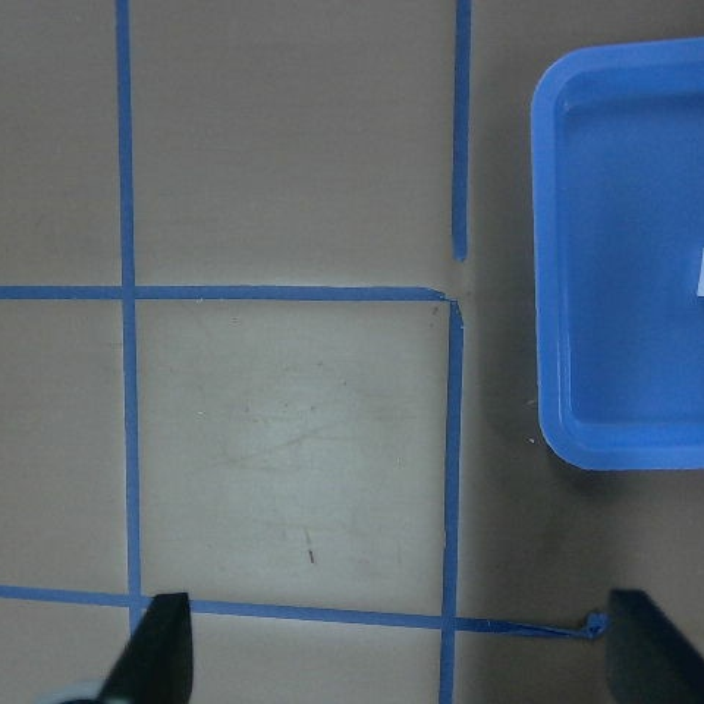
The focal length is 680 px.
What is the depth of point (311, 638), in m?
0.51
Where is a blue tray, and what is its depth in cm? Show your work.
Location: (673, 147)
Edge pixels: (673, 41), (673, 467)
Span in pixels = 467 − 41 = 426 px
Real span ≈ 26.2 cm
Depth = focal length × real span / span in pixels = 680 × 26.2 / 426 = 41.8 cm
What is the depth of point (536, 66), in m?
0.45
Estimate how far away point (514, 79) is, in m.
0.46
